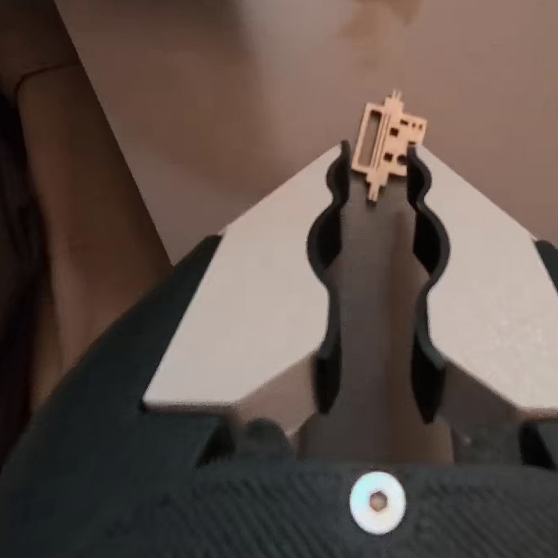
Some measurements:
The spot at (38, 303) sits 21.9 centimetres from the camera.
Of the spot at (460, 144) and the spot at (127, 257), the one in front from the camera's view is the spot at (460, 144).
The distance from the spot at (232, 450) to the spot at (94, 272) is 16.5 centimetres.
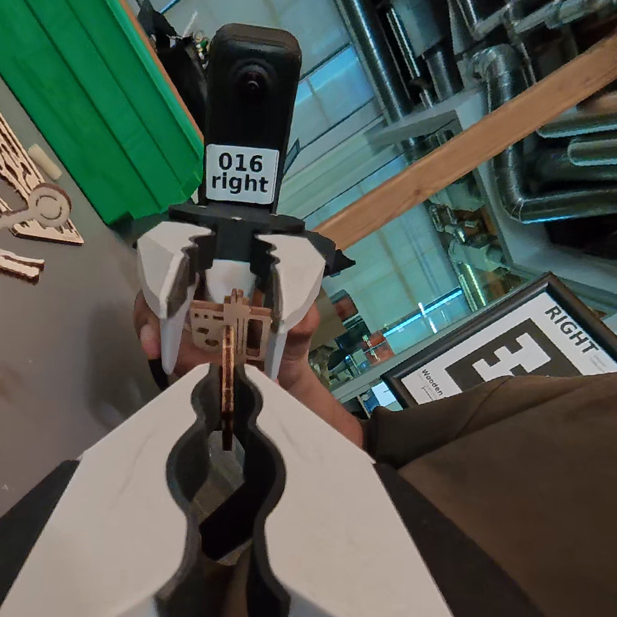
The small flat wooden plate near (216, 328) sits 14.8 centimetres from the camera.
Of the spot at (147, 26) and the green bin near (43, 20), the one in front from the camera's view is the green bin near (43, 20).
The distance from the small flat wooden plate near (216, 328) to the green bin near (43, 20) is 36.8 centimetres.
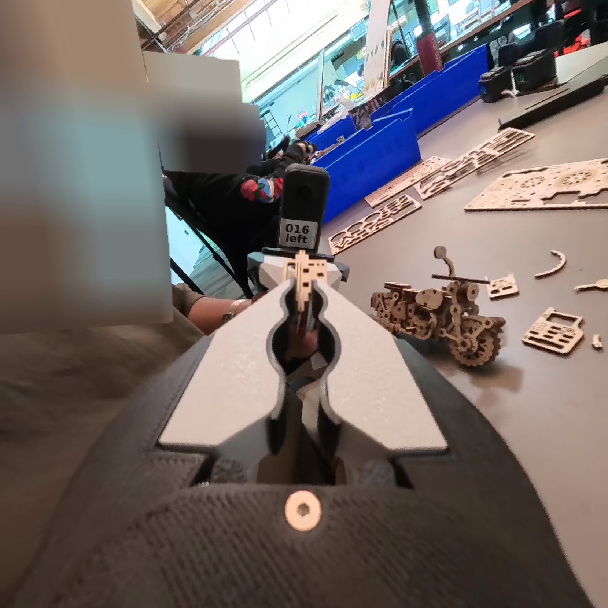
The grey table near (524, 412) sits 18.1 centimetres from the camera.
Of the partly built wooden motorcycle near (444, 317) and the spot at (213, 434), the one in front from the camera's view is the spot at (213, 434).
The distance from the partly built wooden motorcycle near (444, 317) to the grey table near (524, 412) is 8.3 centimetres.
